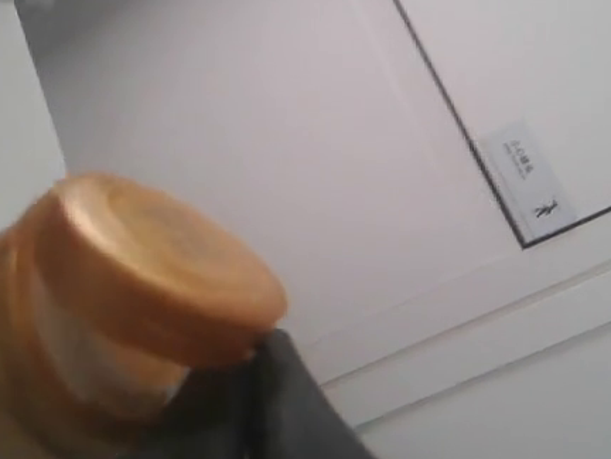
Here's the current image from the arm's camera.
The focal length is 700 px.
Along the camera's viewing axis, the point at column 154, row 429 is 0.084 m out.
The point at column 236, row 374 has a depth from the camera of 0.099 m.
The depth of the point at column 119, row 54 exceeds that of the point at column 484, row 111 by 0.184 m.
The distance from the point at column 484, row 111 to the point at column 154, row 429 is 1.014 m.
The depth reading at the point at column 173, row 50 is 1.194 m.
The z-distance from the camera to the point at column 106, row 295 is 0.090 m.
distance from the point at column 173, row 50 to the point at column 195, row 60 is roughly 0.050 m
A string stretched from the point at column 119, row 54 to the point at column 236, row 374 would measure 1.216 m.
